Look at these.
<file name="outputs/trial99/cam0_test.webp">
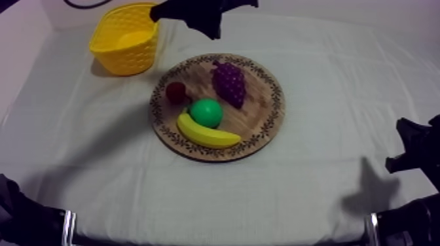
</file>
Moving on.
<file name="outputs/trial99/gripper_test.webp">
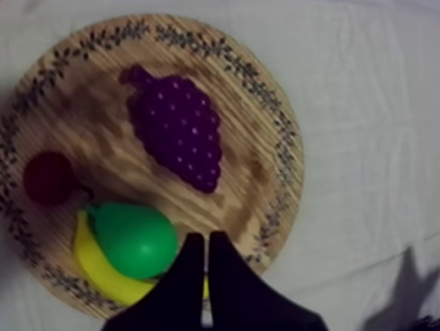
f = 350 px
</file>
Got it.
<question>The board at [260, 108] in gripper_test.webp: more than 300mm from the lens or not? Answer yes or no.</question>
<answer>yes</answer>
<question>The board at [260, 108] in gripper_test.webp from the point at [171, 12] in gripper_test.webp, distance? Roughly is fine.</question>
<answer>140mm</answer>
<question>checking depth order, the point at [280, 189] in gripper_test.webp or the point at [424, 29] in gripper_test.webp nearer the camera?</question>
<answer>the point at [280, 189] in gripper_test.webp</answer>
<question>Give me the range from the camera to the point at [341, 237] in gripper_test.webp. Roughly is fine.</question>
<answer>411mm</answer>
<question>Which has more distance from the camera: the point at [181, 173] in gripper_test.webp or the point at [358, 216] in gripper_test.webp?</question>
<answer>the point at [358, 216] in gripper_test.webp</answer>
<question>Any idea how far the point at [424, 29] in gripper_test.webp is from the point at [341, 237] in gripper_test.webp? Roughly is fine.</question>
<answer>348mm</answer>
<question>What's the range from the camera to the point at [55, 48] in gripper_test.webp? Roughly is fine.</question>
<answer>305mm</answer>
